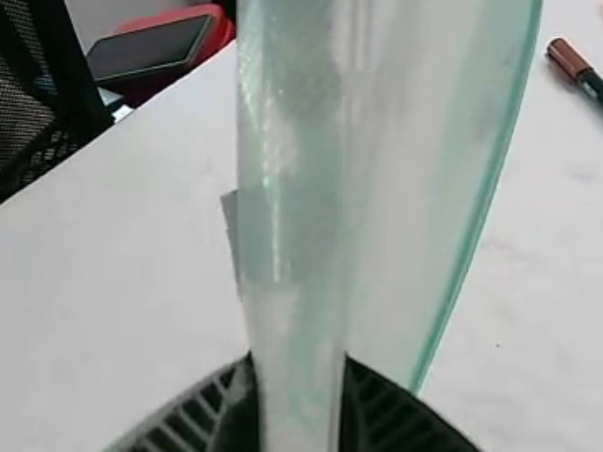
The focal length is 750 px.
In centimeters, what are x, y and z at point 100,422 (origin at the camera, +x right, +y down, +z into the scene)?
(-7.8, 7.6, 29.3)

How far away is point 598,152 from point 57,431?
251 mm

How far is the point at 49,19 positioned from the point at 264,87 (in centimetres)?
55.2

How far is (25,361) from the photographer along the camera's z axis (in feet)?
1.09

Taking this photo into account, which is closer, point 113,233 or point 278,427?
point 278,427

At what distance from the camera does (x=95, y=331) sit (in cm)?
33.1

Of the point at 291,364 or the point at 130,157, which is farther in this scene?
the point at 130,157

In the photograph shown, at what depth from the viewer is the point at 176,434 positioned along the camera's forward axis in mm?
116

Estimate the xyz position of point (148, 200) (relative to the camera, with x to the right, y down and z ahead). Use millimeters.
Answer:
(-79, -13, 391)

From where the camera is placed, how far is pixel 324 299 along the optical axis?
0.14 m

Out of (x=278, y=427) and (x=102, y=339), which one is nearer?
(x=278, y=427)

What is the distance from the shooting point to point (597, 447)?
229 millimetres

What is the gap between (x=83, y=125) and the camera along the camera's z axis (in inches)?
27.31

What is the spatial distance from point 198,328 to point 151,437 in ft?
0.66

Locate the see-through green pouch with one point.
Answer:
(357, 80)

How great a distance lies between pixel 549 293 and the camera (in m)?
0.28

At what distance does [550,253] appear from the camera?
289mm
